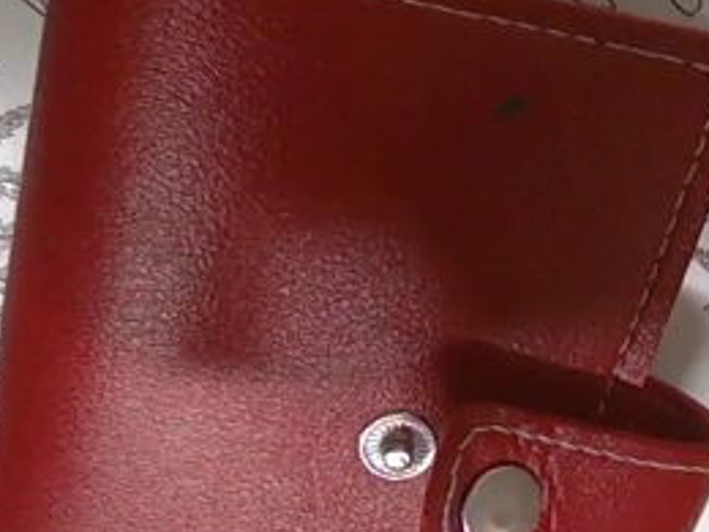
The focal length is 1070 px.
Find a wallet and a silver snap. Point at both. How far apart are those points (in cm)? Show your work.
Wallet: pixel (334, 266), depth ~ 11.2 cm
Silver snap: pixel (497, 511), depth ~ 11.4 cm
Offset across the image ~ 3.2 cm
Depth offset = 11.4 - 11.2 = 0.2 cm
Straight-line distance = sqrt(offset across the image**2 + depth offset**2) = sqrt(3.2**2 + 0.2**2) = 3.2 cm
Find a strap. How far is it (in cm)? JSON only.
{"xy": [620, 476], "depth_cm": 11.8}
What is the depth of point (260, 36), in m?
0.104
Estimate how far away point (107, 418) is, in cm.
11.9
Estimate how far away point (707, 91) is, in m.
0.107
